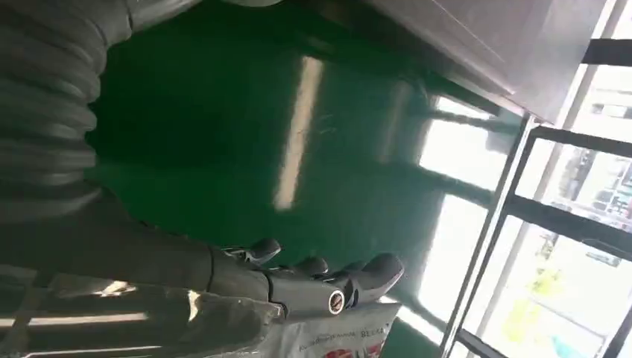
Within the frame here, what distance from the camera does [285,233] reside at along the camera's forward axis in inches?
11.92

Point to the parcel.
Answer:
[350, 339]

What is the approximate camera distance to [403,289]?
0.492 metres

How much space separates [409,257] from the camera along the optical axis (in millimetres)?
469

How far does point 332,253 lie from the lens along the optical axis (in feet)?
1.172

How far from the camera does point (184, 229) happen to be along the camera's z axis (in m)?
0.237

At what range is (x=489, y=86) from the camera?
0.291m
